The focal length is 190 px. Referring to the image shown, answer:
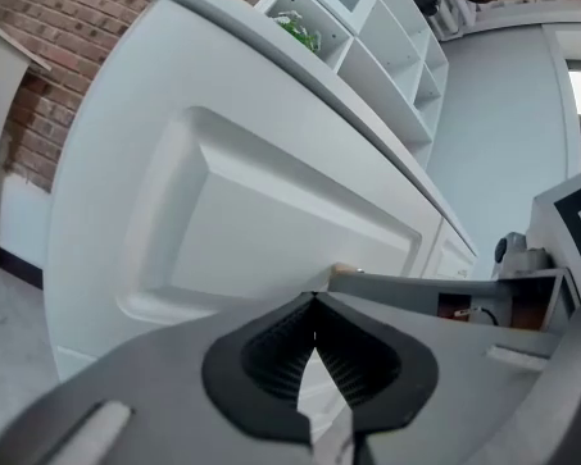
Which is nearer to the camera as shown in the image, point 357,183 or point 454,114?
point 357,183

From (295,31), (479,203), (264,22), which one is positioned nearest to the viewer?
(264,22)

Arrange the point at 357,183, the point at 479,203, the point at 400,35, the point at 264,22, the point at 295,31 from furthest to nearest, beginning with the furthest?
the point at 479,203 > the point at 400,35 > the point at 295,31 > the point at 357,183 > the point at 264,22

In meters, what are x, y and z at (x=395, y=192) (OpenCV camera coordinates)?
(0.104, -0.038, 0.172)

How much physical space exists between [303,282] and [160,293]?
9.8 cm

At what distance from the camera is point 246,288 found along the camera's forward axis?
5.19 inches

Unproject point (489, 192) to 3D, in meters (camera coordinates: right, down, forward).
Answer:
(1.113, -0.181, 0.750)

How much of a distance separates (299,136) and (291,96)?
0.083ft

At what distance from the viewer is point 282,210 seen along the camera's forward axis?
12.5cm

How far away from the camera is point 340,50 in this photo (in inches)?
17.15

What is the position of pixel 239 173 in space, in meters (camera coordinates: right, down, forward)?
(-0.030, -0.033, 0.106)

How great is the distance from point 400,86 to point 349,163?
3.173 ft

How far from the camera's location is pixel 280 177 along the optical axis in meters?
0.118

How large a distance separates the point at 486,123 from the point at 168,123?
1.604 m

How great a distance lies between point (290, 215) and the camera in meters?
0.128

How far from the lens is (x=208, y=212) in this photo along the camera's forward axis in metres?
0.104

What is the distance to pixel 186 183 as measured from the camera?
93 millimetres

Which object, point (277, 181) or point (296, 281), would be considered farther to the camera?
point (296, 281)

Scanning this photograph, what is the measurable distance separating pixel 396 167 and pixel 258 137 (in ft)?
0.457

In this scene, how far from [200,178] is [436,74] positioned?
1.501 metres

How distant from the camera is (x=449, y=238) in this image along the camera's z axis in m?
0.296

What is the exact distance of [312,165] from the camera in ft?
0.395

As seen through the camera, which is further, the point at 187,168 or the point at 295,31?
the point at 295,31
